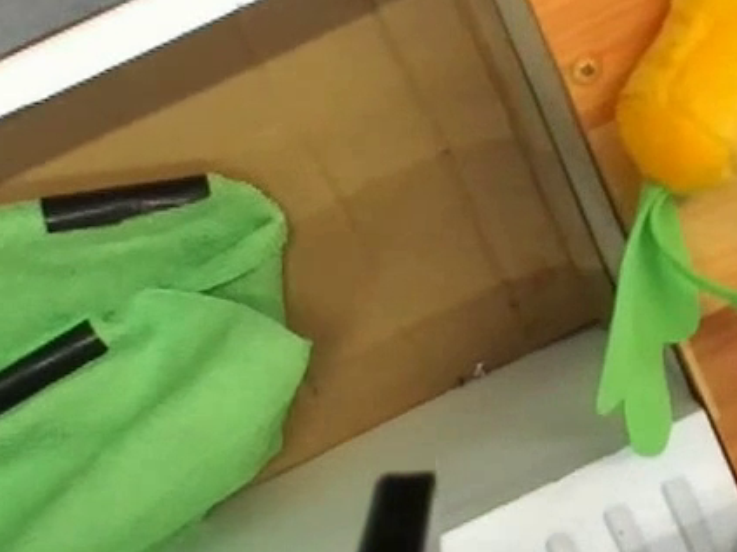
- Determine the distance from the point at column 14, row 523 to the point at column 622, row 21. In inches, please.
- Just about 9.2 inches.
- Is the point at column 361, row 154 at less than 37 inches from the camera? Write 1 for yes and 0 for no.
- 1
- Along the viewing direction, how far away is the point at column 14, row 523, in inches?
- It's 15.9 inches away.
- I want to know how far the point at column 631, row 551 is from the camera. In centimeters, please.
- The point at column 631, row 551 sits about 35.4 centimeters away.
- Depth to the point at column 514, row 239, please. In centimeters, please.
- Roughly 42.8 centimeters from the viewpoint.
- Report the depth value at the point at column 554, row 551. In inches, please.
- Looks like 13.9 inches.
